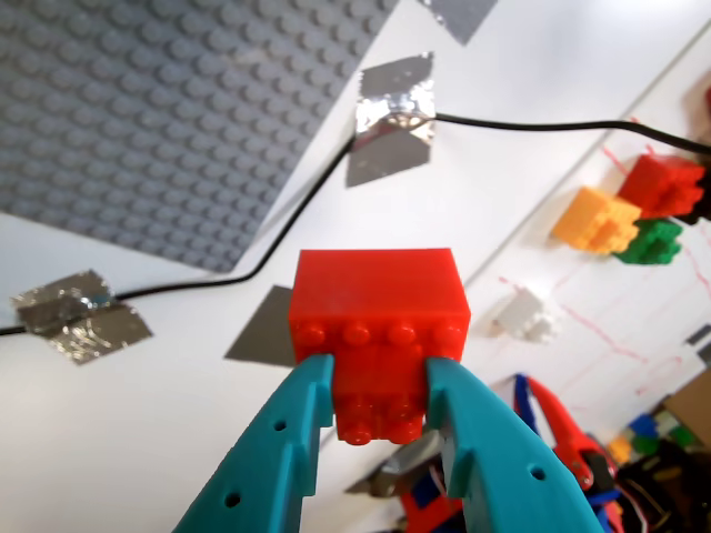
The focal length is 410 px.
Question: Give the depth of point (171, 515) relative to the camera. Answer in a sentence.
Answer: Point (171, 515) lies at roughly 288 mm from the camera.

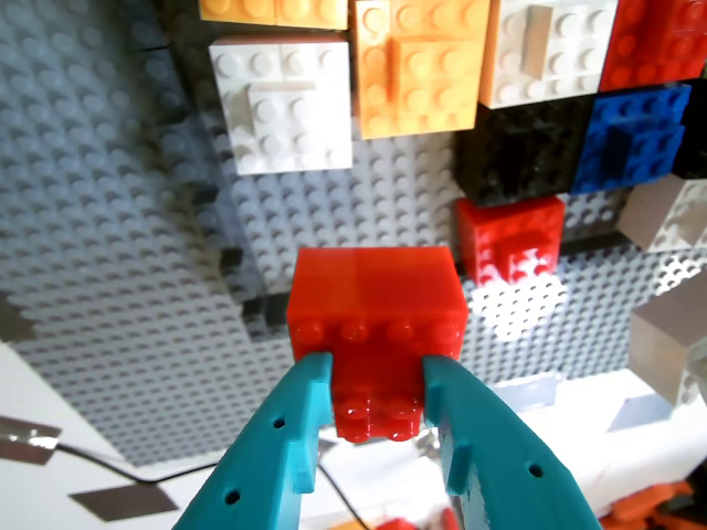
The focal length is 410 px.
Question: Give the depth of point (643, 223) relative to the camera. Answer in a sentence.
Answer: Point (643, 223) lies at roughly 158 mm from the camera.

